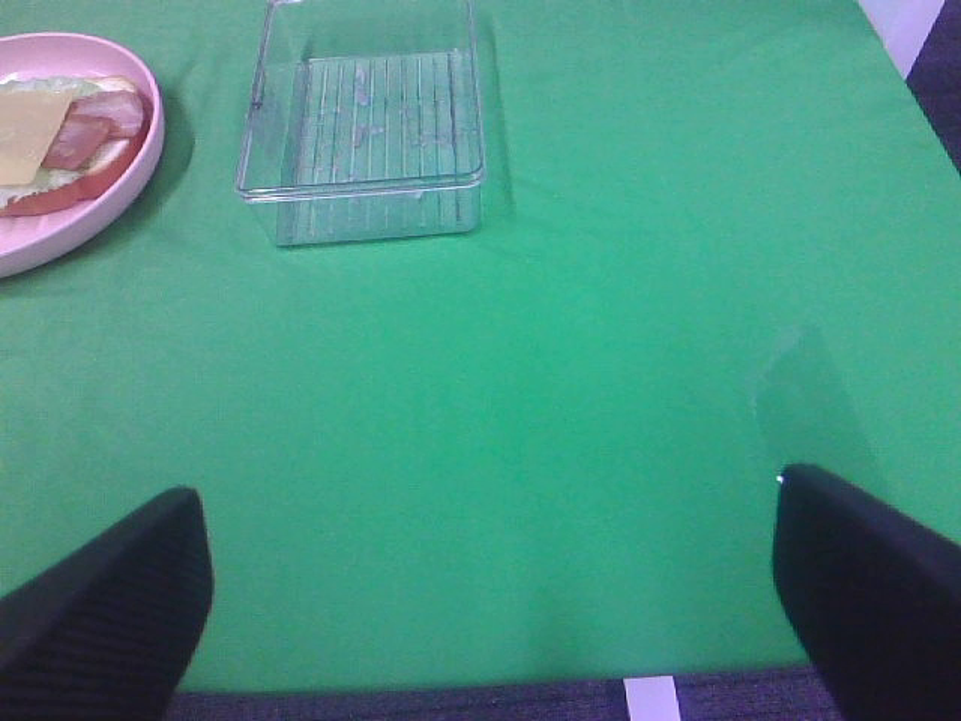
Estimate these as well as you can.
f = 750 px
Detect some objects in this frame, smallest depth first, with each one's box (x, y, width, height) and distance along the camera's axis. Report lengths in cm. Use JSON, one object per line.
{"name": "pink bowl", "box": [0, 33, 164, 245], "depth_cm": 40.4}
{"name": "sandwich", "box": [0, 77, 149, 139], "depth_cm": 44.8}
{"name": "clear plastic container", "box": [236, 0, 249, 246], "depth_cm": 49.0}

